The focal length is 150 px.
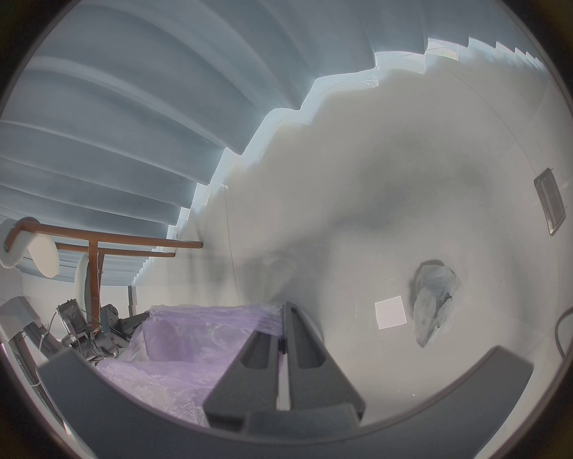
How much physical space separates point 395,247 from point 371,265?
0.050m

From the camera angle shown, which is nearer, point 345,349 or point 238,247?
point 345,349

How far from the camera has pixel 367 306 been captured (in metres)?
0.234

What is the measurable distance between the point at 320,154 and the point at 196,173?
418mm

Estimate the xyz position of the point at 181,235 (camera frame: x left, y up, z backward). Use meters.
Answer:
(0.528, -0.025, -0.693)

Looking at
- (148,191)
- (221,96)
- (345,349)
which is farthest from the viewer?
(148,191)

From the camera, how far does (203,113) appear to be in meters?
0.293

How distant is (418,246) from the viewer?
0.198 m

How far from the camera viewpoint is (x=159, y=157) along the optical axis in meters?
0.355

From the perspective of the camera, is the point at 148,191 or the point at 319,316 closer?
the point at 319,316

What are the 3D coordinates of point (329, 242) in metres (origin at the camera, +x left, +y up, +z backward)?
(-0.083, -0.023, -0.288)

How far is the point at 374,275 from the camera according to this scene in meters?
0.236

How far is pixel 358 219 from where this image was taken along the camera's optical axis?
0.260m

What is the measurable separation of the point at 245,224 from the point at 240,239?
45mm

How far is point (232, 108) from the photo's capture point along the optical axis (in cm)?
33.4

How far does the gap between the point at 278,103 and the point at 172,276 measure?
37.03 inches

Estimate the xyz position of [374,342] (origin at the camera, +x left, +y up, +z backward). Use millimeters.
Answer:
(-157, -197, -212)

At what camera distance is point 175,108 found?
243 mm

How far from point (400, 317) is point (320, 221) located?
8.93 inches

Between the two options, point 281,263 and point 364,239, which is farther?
point 281,263

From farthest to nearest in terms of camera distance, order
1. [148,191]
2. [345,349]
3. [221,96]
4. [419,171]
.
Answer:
1. [148,191]
2. [221,96]
3. [345,349]
4. [419,171]

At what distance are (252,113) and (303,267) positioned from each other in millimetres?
444

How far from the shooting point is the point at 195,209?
2.065 feet
